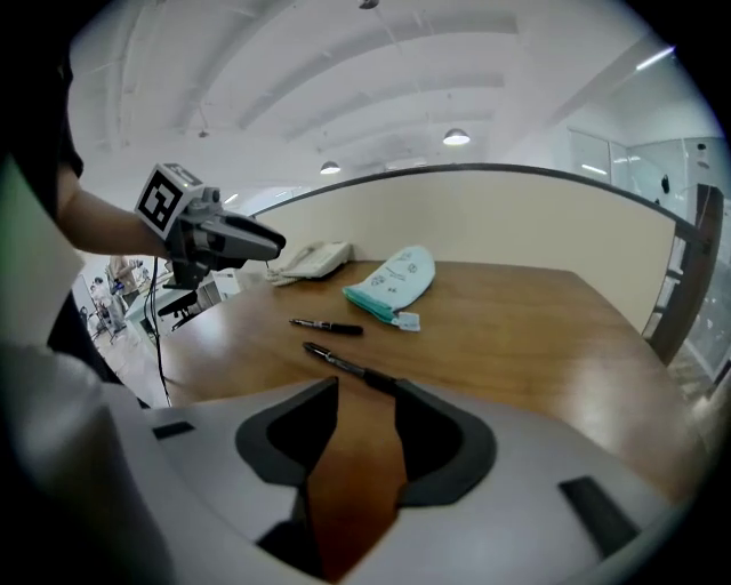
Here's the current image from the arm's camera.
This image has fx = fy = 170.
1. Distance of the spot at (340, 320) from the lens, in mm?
about 285 millimetres
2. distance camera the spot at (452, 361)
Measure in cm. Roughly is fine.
about 18 centimetres
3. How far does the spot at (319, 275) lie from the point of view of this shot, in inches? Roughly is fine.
about 18 inches
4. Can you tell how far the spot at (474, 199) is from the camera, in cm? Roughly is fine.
about 38 centimetres
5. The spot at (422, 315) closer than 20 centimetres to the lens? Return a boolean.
false
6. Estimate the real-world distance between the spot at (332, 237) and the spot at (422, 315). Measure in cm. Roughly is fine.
about 47 centimetres
